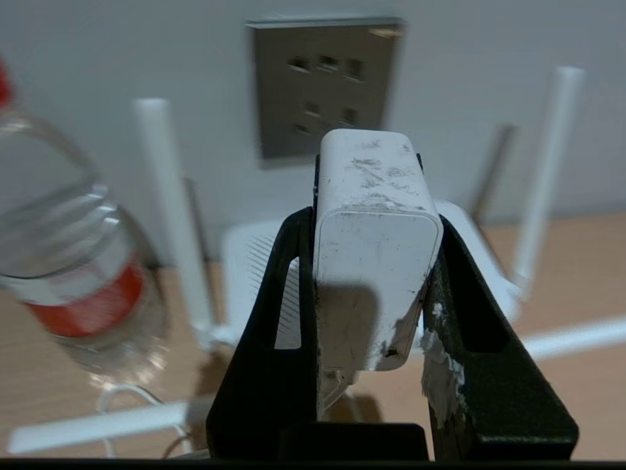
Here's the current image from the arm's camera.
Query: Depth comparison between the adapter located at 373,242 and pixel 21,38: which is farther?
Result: pixel 21,38
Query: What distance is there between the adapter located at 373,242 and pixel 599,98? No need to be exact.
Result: 37 cm
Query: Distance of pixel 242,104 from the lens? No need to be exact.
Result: 28 cm
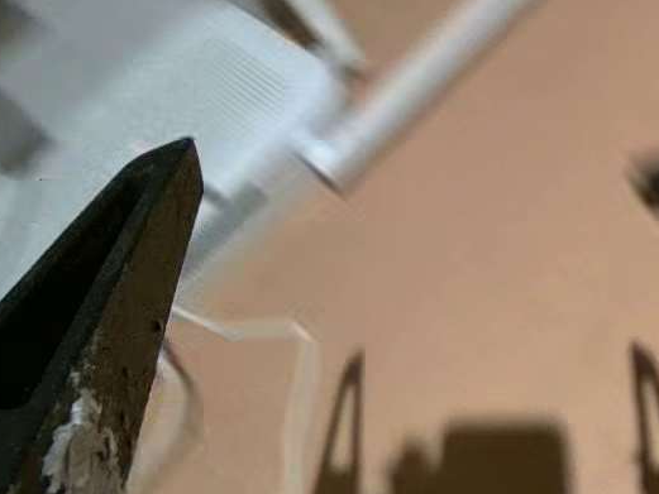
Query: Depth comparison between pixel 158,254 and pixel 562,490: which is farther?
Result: pixel 562,490
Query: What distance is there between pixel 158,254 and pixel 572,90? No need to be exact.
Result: 32 cm
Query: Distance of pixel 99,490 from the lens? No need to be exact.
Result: 9 cm
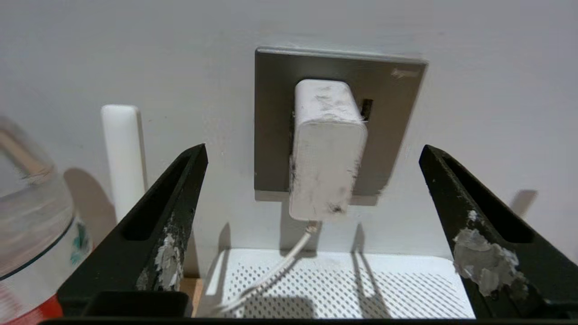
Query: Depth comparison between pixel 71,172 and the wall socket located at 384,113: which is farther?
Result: pixel 71,172
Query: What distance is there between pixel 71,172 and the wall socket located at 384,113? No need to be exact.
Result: 21 cm
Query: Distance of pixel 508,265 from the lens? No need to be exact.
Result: 7 cm
